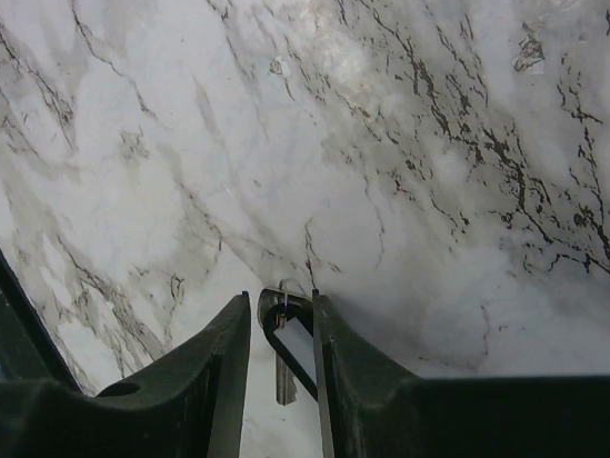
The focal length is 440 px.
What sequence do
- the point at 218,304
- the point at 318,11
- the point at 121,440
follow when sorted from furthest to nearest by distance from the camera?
the point at 218,304 → the point at 318,11 → the point at 121,440

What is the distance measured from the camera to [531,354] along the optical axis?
124 millimetres

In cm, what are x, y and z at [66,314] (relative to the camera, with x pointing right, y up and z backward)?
(-13.3, -4.7, -23.7)

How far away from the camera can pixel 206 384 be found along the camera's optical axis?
0.265ft

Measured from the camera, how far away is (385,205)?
0.132 metres

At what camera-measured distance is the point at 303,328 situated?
0.158 m

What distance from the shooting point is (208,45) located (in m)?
0.146

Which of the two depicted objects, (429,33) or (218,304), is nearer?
(429,33)

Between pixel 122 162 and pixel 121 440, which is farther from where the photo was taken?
pixel 122 162

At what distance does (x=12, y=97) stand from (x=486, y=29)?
8.11 inches

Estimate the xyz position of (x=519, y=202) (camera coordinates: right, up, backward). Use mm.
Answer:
(56, 7, -115)

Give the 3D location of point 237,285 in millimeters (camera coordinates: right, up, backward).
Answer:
(-27, -22, -170)

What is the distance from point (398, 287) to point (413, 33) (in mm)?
73

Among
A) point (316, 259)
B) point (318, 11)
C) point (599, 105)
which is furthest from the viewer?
point (316, 259)

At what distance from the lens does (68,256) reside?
0.720ft

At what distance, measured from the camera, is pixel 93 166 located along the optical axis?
0.623 feet

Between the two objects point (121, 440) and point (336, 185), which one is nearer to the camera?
point (121, 440)

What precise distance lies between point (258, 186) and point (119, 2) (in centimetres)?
8.4

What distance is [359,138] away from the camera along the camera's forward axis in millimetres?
130

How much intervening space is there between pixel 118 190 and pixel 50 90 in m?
0.054

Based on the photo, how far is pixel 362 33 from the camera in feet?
0.398

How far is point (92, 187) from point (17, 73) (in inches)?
2.47

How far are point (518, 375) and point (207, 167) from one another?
0.124 metres
